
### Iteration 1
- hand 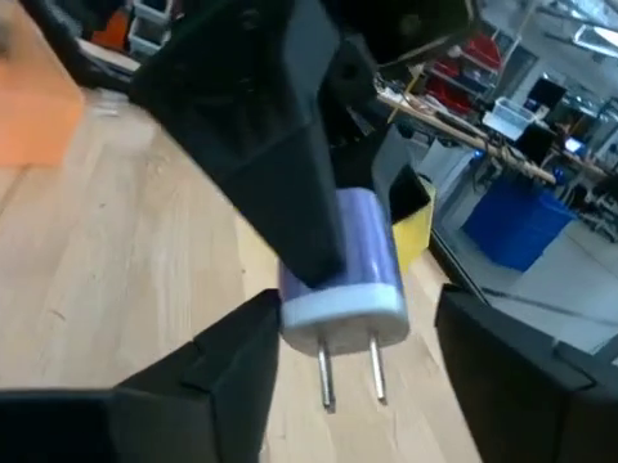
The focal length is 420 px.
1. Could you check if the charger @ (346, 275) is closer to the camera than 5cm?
No.
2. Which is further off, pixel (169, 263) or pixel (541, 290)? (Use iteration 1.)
Pixel (541, 290).
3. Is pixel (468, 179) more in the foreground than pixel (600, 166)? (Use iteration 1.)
Yes.

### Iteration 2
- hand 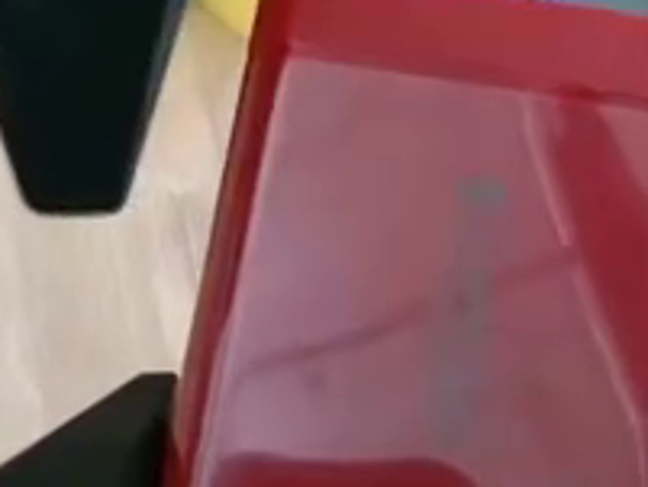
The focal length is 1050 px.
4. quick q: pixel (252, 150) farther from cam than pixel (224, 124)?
No.
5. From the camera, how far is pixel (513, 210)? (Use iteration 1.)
315cm.

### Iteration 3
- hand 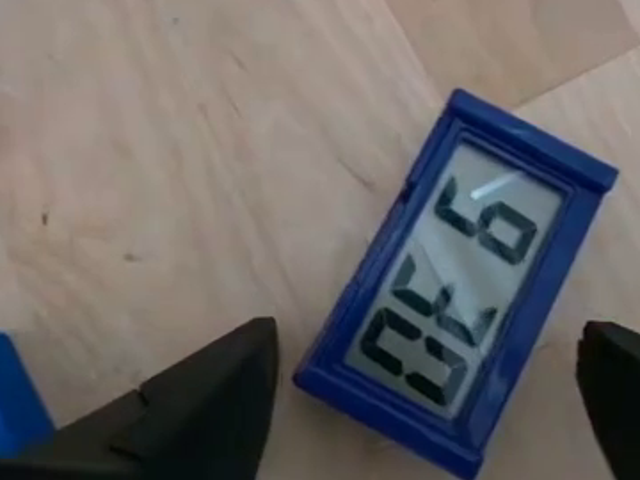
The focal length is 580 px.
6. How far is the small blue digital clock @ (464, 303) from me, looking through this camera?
10cm.
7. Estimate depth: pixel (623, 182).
12cm.

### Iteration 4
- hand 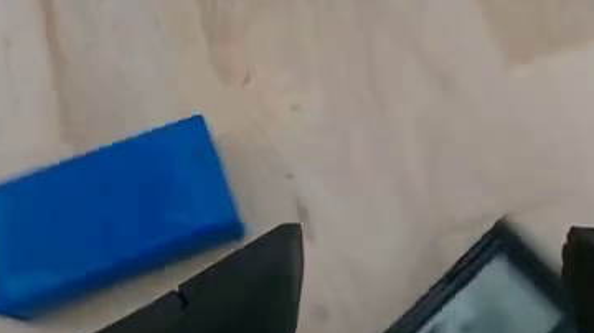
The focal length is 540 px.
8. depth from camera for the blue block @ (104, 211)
15cm.
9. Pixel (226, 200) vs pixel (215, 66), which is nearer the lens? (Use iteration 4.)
Pixel (226, 200).
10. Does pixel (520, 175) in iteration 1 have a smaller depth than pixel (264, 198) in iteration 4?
No.
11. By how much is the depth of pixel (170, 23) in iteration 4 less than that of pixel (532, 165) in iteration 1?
263cm.
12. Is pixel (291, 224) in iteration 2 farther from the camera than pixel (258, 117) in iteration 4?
No.
